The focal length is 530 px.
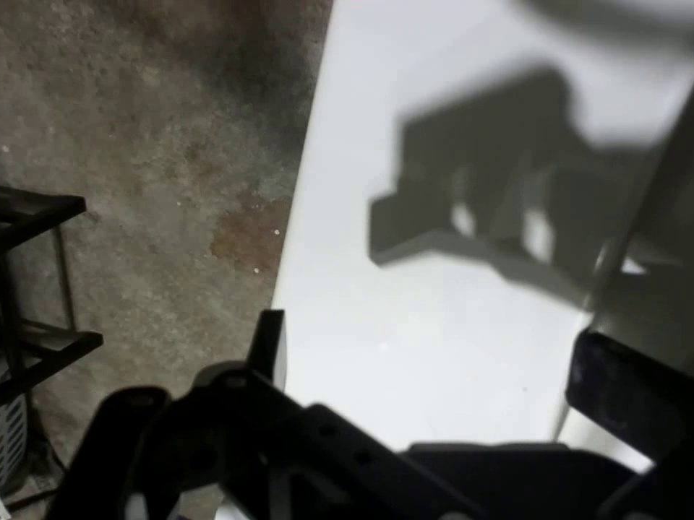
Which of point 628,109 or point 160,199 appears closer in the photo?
point 628,109

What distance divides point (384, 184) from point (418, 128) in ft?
0.074

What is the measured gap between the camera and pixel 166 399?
109mm

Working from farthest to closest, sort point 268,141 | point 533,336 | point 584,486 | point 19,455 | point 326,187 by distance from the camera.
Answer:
point 19,455 > point 268,141 > point 326,187 > point 533,336 > point 584,486

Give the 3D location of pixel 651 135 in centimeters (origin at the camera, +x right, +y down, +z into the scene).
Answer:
(7.8, -3.2, 13.8)

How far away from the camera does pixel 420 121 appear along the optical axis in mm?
171

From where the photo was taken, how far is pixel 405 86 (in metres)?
0.171

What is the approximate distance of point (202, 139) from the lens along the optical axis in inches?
45.31

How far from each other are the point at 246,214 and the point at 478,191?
1.078 meters

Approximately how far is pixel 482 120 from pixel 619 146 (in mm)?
38

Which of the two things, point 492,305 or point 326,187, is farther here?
point 326,187

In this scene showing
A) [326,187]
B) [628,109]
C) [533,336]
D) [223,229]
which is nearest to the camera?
[628,109]

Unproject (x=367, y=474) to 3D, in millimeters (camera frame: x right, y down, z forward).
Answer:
(3, 33, 81)

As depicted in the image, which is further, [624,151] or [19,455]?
[19,455]

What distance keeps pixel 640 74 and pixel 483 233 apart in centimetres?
5.9

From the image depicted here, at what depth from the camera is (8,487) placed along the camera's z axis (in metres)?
1.669

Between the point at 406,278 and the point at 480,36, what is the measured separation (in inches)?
3.19

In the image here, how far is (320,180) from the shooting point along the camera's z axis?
20.3 centimetres

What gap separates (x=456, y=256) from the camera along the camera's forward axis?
175mm

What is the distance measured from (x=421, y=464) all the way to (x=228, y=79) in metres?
1.095

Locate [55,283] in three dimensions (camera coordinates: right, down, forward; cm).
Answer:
(-81.5, 6.6, 145.7)

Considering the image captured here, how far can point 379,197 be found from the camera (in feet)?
0.616

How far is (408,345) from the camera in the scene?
0.645ft
